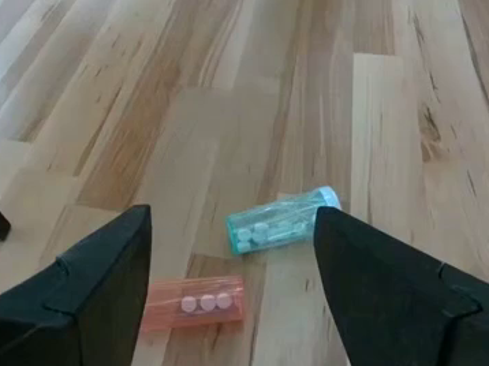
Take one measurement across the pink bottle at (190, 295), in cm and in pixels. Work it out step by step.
Actual size ≈ 2.4 cm
Endpoints: (189, 278), (194, 326)
Size in pixels = √((194 - 189)² + (326 - 278)²) = 48 px
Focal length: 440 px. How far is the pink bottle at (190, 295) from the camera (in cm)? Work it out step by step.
Distance = focal length · actual size / size in pixels = 440 · 2.4 / 48 = 22.0 cm
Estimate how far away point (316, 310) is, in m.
0.227
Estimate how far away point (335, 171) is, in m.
0.280
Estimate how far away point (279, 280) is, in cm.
23.8
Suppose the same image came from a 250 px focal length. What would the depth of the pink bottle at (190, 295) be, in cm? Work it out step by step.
Distance = focal length · actual size / size in pixels = 250 · 2.4 / 48 = 12.5 cm
